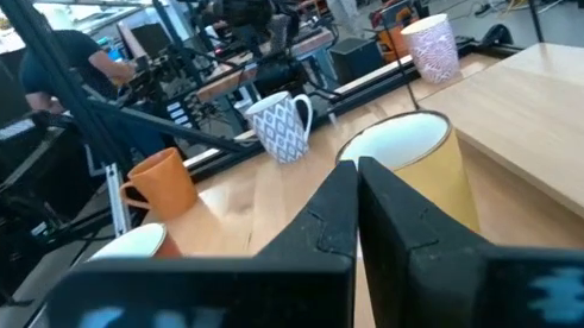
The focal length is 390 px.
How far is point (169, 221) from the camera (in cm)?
66.1
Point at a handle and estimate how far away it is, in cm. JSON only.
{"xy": [302, 98], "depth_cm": 69.2}
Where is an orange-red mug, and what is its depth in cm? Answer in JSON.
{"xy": [159, 178], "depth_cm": 64.8}
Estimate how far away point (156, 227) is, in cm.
33.9
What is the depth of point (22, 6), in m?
0.654
